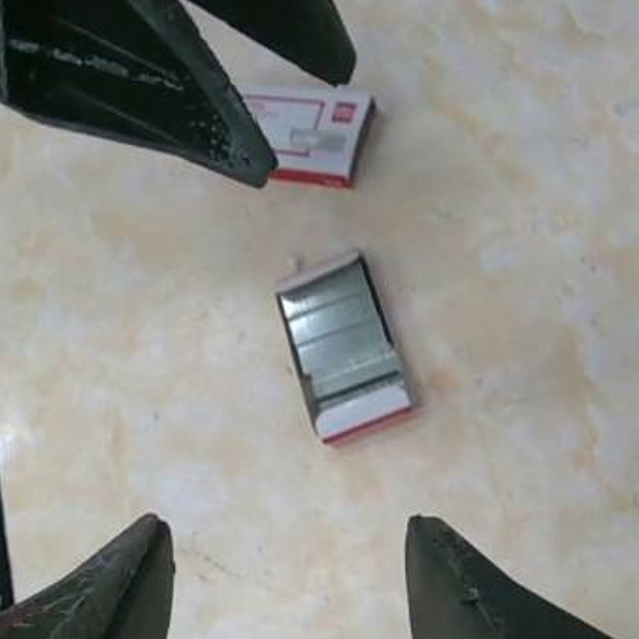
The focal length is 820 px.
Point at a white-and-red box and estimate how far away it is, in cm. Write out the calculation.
Pixel: (315, 119)
Edge pixels: (305, 182), (309, 89)
Apparent size = √((309 − 305)² + (182 − 89)²) = 93 px
Real size ≈ 4.2 cm
Distance from the camera = focal length × real size / apparent size = 820 × 4.2 / 93 = 37.0 cm
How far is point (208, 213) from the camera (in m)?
0.374
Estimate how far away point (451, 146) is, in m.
0.340
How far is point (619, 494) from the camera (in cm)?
28.7
